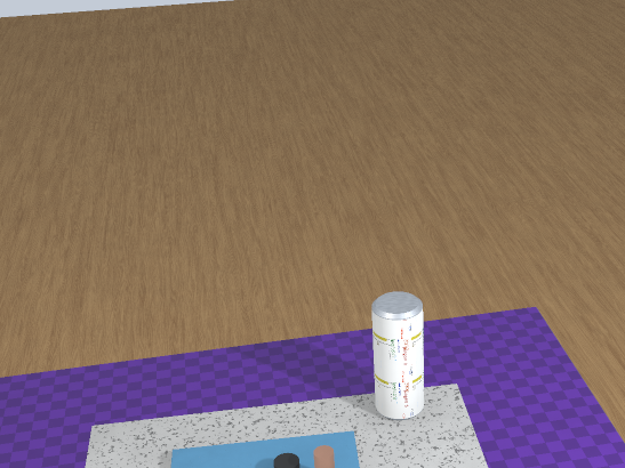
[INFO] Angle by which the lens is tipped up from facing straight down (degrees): 63
